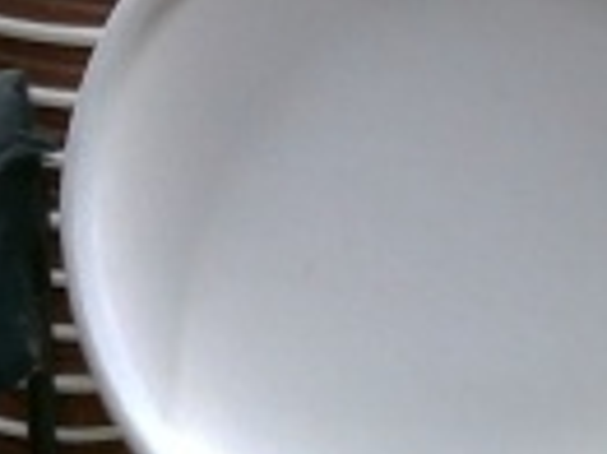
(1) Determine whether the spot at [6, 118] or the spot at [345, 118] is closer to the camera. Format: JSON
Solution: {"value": "spot at [6, 118]"}
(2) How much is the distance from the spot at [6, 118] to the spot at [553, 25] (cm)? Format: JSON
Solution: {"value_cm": 6.2}
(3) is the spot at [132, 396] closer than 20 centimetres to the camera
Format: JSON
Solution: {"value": true}
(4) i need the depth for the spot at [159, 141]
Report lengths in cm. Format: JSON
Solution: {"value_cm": 11.6}
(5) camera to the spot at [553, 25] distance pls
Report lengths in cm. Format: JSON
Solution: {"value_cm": 11.6}
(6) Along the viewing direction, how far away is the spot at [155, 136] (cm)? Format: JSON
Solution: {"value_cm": 11.1}
